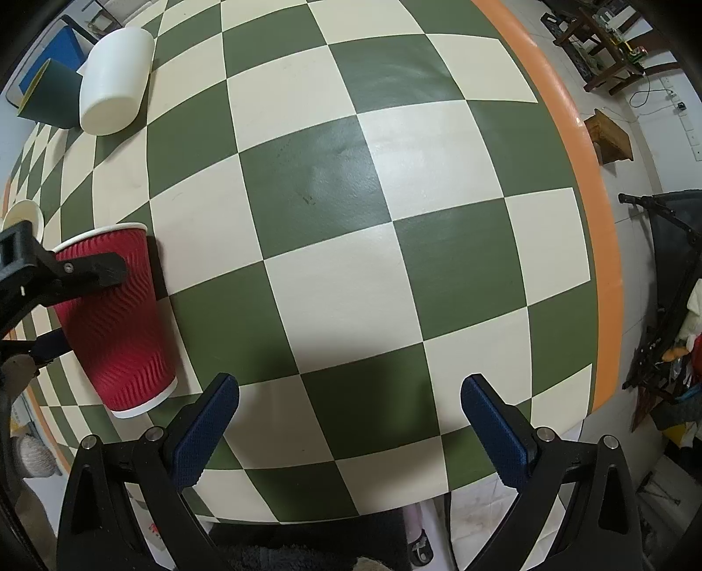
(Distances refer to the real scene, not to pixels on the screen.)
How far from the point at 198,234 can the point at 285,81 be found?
0.363ft

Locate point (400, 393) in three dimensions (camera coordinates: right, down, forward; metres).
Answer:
(0.030, 0.056, 0.149)

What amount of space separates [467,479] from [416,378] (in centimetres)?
10.8

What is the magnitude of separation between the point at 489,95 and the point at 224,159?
6.85 inches

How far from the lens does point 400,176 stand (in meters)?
0.13

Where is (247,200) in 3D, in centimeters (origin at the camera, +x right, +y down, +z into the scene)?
(-5.6, -5.4, 13.6)

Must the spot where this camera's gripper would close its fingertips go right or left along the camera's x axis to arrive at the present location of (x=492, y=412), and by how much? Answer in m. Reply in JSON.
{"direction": "right", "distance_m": 0.048}

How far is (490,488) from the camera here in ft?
0.52

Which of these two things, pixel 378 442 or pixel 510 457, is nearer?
pixel 510 457

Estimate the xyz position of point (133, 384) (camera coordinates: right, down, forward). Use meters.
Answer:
(-0.114, 0.045, 0.104)

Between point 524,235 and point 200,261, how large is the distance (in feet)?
0.64

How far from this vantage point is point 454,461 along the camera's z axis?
6.11 inches

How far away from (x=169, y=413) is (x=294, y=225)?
16.4 cm

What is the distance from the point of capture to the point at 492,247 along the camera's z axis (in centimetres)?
13.6

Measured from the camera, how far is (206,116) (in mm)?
129

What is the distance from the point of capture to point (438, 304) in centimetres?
14.1

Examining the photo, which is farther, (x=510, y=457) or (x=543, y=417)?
(x=543, y=417)

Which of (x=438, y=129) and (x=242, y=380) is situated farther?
(x=242, y=380)

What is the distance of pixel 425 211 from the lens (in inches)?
5.31

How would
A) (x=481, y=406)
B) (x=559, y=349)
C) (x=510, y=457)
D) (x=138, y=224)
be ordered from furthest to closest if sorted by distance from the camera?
(x=559, y=349)
(x=138, y=224)
(x=481, y=406)
(x=510, y=457)

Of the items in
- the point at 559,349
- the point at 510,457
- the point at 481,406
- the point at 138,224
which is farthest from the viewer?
the point at 559,349

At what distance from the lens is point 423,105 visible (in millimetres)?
126

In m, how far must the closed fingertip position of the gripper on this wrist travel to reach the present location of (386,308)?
0.04

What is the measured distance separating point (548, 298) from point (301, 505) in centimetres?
23.3

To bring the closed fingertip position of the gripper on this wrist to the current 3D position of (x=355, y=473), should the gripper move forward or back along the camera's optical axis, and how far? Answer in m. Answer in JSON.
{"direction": "forward", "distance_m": 0.028}

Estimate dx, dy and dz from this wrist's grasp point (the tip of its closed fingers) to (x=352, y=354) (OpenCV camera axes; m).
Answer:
(0.001, -0.006, 0.017)

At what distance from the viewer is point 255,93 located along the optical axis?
12.6 cm
